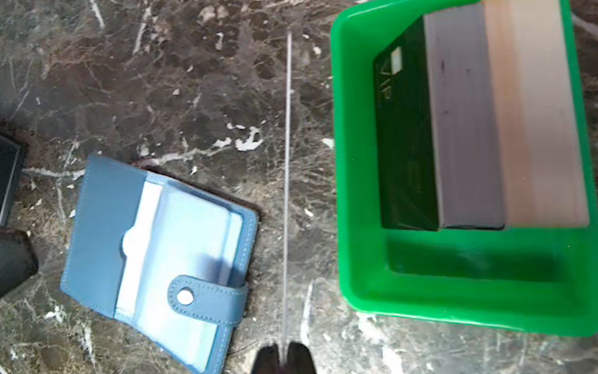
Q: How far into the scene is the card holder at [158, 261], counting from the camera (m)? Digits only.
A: 0.282
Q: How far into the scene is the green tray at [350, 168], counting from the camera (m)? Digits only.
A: 0.191
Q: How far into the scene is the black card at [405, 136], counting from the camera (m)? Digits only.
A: 0.186
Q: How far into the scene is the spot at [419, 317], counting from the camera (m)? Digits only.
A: 0.171
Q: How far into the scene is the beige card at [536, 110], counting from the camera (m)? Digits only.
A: 0.152
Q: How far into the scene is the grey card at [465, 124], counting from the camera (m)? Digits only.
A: 0.162
